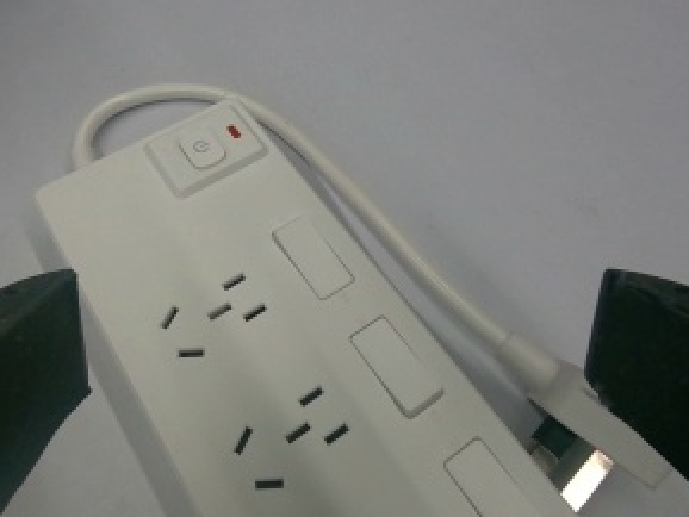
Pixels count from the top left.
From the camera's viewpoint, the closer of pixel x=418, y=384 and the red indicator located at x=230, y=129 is pixel x=418, y=384.
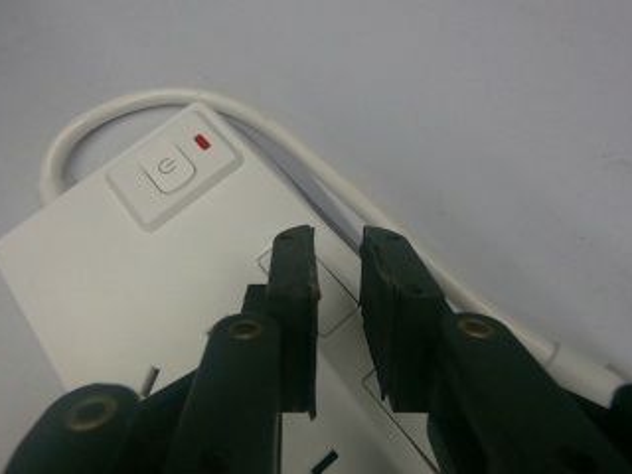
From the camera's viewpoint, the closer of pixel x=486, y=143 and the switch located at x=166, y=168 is the switch located at x=166, y=168.
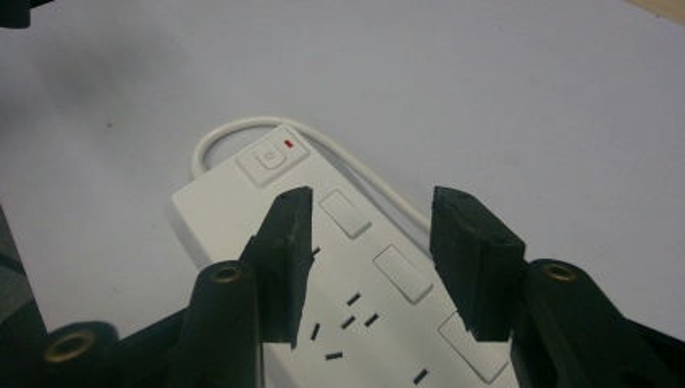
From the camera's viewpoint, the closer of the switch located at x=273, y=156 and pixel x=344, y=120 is the switch located at x=273, y=156.
